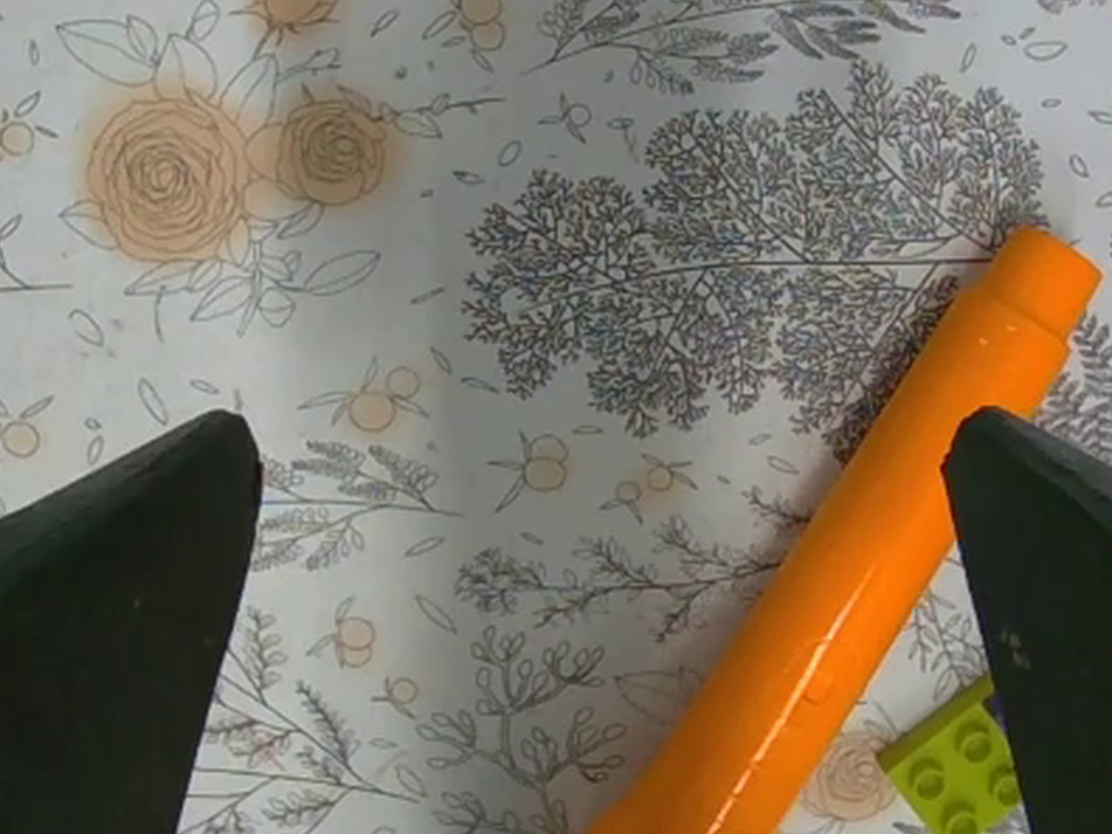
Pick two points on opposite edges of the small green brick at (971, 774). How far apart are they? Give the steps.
Real span ≈ 3.4 cm
Opposite edges: (929, 716), (1004, 818)
Apparent span = √((1004 − 929)² + (818 − 716)²) = 127 px
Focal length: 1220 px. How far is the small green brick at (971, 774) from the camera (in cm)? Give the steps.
Distance from the camera = focal length × real span / apparent span = 1220 × 3.4 / 127 = 32.7 cm
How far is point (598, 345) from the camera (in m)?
0.319
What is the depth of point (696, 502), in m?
0.327
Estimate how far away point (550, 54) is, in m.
0.310
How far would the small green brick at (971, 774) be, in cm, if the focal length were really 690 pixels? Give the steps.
Distance from the camera = focal length × real span / apparent span = 690 × 3.4 / 127 = 18.5 cm
